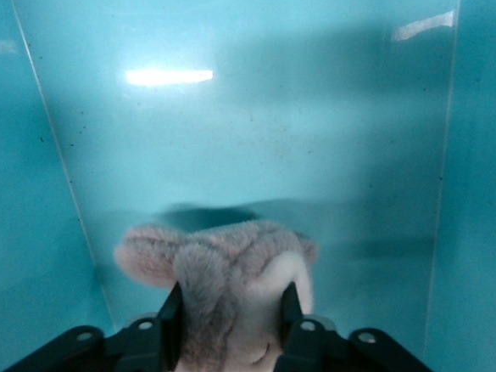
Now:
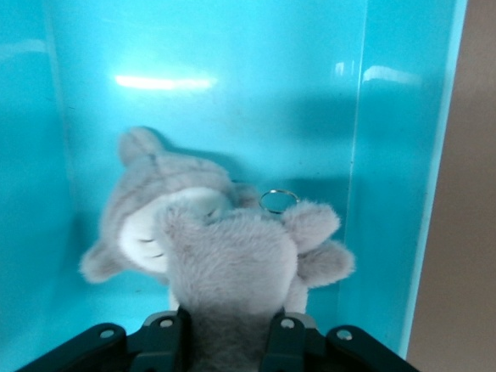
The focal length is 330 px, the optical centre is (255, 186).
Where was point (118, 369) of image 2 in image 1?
on the gripper
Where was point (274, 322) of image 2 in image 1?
on the gripper
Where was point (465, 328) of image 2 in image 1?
out of view
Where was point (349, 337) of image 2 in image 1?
on the gripper
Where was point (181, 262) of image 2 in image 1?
moved
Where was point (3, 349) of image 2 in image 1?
out of view
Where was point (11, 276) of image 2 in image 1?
hidden
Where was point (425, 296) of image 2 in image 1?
out of view
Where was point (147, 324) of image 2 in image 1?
on the gripper
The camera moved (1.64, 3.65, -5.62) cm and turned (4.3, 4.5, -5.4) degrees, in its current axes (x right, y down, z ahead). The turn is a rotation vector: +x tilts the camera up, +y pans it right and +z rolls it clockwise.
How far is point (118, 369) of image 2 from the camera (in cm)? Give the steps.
Match in image 1: it moves with the camera, so can't triangulate
Depth ≈ 10.6 cm
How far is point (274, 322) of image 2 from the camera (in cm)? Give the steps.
Match in image 1: it moves with the camera, so can't triangulate
Depth ≈ 12.0 cm
